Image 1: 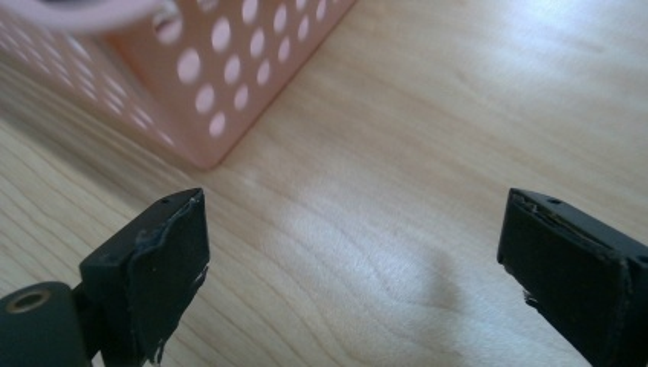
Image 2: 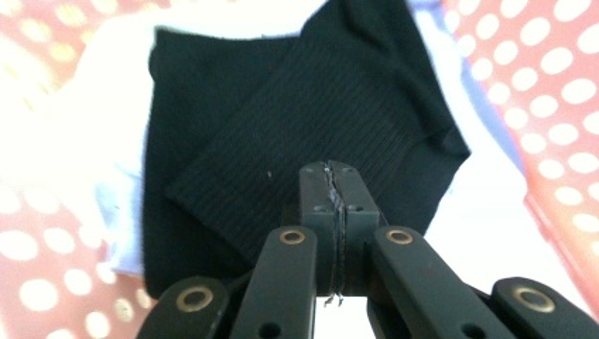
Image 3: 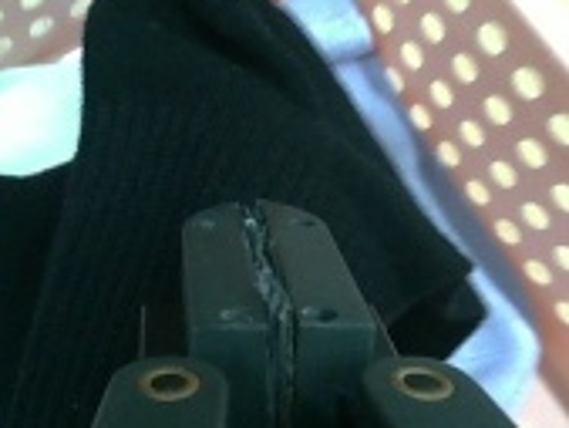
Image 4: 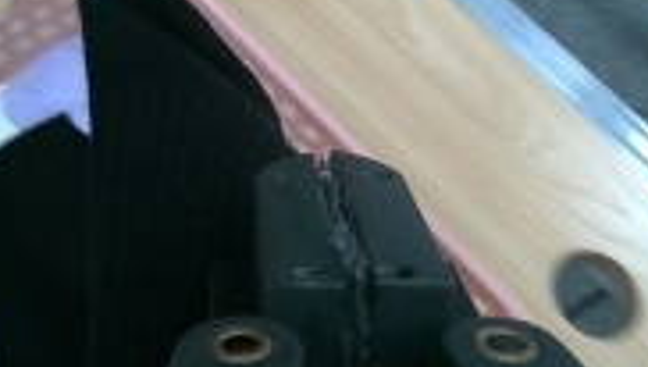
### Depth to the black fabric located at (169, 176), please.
5.5 inches.

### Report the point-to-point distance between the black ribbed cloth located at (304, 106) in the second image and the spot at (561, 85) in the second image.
4.3 inches.

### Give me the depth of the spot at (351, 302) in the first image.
4.8 inches.

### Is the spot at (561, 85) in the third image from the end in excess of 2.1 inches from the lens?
Yes.

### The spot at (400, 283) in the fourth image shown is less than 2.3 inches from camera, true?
No.

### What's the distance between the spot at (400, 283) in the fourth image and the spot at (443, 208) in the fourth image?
13.9 inches.

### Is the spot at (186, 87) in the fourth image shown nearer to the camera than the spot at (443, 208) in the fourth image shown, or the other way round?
The spot at (186, 87) in the fourth image shown.

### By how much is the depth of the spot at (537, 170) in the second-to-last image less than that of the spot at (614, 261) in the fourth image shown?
8.9 inches.

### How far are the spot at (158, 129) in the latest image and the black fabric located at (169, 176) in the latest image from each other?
0.4 inches.

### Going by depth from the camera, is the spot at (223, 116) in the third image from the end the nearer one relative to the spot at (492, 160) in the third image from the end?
Yes.

